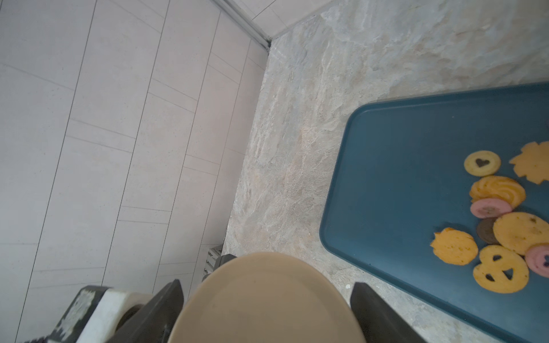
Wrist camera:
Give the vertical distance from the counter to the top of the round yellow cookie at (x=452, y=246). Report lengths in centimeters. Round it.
2 centimeters
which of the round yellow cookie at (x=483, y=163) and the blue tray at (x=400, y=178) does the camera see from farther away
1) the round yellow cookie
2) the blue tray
2) the blue tray
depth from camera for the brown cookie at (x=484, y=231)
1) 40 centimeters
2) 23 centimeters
2) 23 centimeters
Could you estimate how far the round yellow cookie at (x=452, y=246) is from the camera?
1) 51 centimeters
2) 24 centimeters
2) 24 centimeters
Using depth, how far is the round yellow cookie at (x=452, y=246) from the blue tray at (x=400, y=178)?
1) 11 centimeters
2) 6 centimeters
1) 11 centimeters
